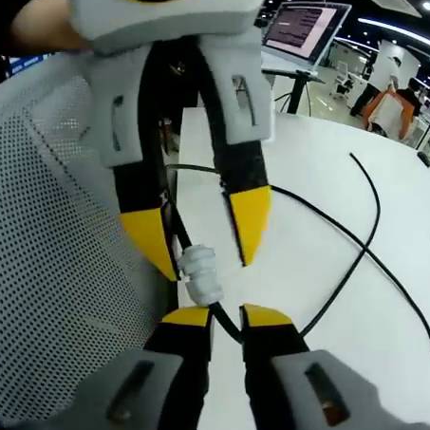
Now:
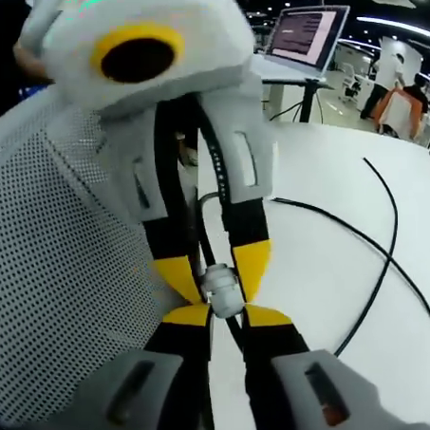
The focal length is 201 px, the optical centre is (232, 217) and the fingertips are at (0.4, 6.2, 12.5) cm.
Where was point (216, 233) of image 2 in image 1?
[192, 216]
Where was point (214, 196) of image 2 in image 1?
[193, 169]
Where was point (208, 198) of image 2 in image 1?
[187, 168]
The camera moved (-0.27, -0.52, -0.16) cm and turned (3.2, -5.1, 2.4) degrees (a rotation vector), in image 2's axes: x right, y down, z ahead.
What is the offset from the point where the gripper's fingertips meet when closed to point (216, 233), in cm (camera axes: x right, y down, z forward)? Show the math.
Same point in image 1: (192, 216)
Lens distortion: small
Without the rotation = (192, 216) rotated by (-3.2, 5.1, -2.4) degrees = (211, 228)
Shift in x = 211 - 216 = -5 px, too small to triangulate
Depth by eye: about 26.4 cm
Right of the camera = (x - centre x) * depth / focal length = (216 - 232) * 26.4 / 201 = -2.1 cm
Down from the camera = (y - centre y) * depth / focal length = (233 - 217) * 26.4 / 201 = 2.1 cm
From the fingertips = (right, down, depth) - fingertips = (-2.1, 2.1, 26.4) - (0.4, 6.2, 12.5) = (-2.5, -4.1, 13.9) cm
Between the fingers? no
